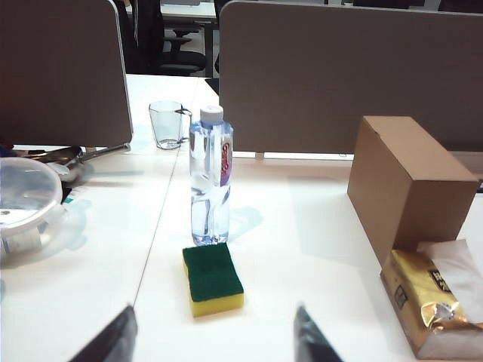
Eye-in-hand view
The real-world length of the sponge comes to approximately 102 mm.
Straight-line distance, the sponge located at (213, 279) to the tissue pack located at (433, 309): 277 mm.
